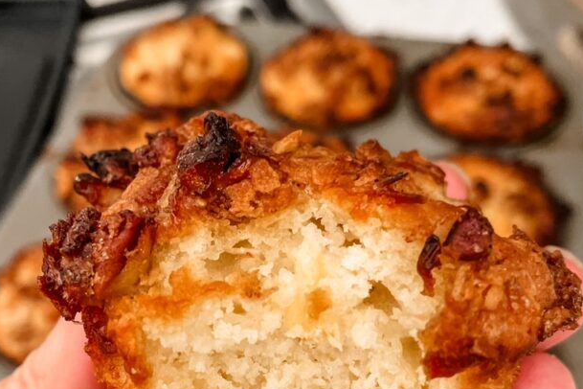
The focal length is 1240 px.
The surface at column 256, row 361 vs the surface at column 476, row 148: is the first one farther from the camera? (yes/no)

no

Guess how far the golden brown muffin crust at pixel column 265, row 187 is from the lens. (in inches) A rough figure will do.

7 inches

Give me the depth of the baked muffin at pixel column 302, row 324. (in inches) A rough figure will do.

7 inches

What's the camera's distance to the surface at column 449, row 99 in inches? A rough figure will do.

12 inches

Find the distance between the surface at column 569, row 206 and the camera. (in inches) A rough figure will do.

11 inches

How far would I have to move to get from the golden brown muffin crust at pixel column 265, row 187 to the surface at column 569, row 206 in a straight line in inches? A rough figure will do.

5 inches

